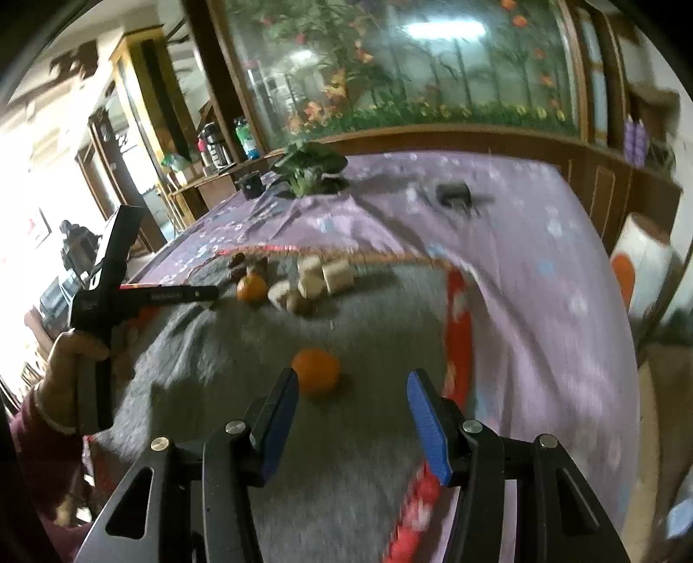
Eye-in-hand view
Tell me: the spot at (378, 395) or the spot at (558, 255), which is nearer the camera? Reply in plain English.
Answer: Out of the spot at (378, 395) and the spot at (558, 255), closest to the camera is the spot at (378, 395).
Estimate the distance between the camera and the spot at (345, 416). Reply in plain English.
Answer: Seen from the camera, the spot at (345, 416) lies at a depth of 0.172 m.
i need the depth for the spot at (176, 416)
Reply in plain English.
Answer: Relative to the camera, the spot at (176, 416) sits at a depth of 0.196 m.
